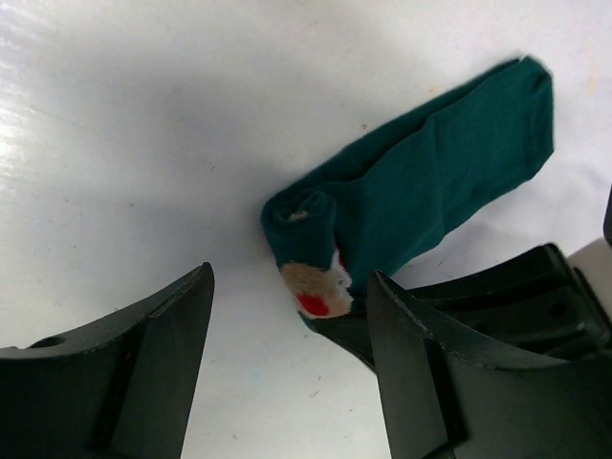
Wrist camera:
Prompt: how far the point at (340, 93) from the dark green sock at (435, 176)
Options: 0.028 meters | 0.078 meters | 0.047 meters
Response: 0.078 meters

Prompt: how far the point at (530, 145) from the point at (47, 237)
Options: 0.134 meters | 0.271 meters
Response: 0.271 meters

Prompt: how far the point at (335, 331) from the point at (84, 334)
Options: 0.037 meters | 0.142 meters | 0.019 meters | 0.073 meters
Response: 0.142 meters

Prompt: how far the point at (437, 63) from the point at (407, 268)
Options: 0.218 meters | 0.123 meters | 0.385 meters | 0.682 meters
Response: 0.123 meters

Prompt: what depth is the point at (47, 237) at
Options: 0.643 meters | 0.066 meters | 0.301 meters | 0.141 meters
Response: 0.141 meters

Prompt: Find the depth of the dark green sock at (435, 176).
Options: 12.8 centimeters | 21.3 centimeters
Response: 21.3 centimeters

